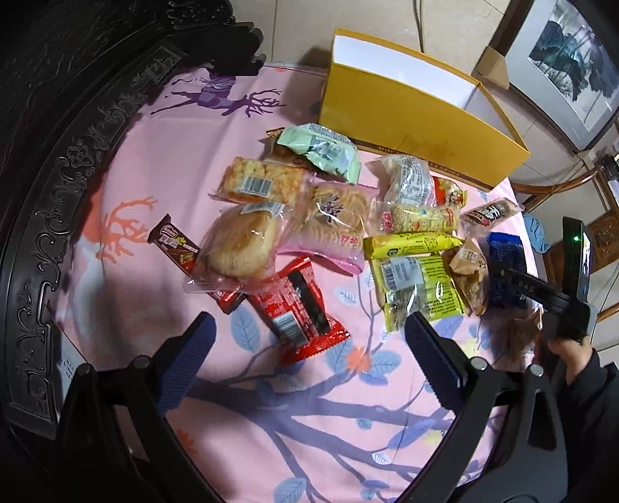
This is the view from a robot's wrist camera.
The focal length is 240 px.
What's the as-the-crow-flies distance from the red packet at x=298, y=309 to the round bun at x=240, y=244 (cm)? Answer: 7.1 centimeters.
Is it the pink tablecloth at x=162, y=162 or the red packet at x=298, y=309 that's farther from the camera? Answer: The pink tablecloth.
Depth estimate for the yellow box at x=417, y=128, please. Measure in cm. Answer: 25.6 centimeters.
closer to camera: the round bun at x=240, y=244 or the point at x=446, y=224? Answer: The round bun at x=240, y=244.
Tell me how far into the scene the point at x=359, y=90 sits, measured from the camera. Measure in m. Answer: 0.224 meters.
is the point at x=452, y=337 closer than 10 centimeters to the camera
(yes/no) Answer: No.
